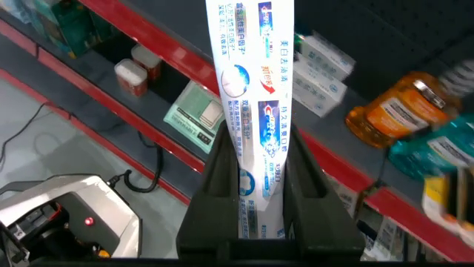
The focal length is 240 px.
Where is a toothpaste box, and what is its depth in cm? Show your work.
Pixel: (320, 51)
Opposite edges: (304, 40), (350, 72)
Span in pixels = sqrt((350 - 304)^2 + (72 - 40)^2) = 56 px
Actual span: about 8.9 cm
Depth = focal length * actual span / span in pixels = 240 * 8.9 / 56 = 38.1 cm
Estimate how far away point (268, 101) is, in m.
0.083
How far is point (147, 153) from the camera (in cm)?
109.6
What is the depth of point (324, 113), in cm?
37.9
